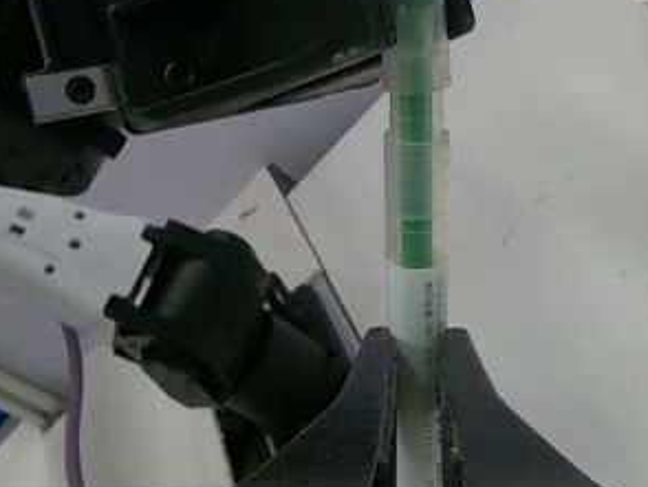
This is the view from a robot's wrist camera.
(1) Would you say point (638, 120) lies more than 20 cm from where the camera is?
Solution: Yes.
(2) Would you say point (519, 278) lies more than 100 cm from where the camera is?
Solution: No.
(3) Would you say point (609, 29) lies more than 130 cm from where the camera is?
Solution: No.
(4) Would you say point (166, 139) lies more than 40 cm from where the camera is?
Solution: Yes.
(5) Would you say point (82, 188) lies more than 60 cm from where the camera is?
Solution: No.
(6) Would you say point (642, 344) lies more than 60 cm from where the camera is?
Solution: No.
